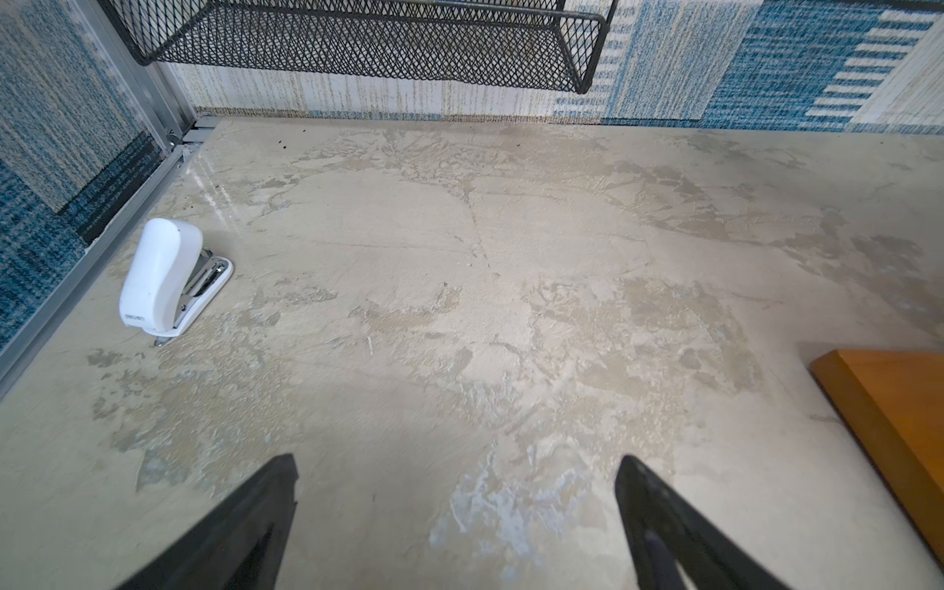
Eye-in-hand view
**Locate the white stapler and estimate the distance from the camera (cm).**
<162, 276>, 18.0 cm

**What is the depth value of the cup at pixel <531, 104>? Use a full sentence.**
I can't find the cup in this picture.

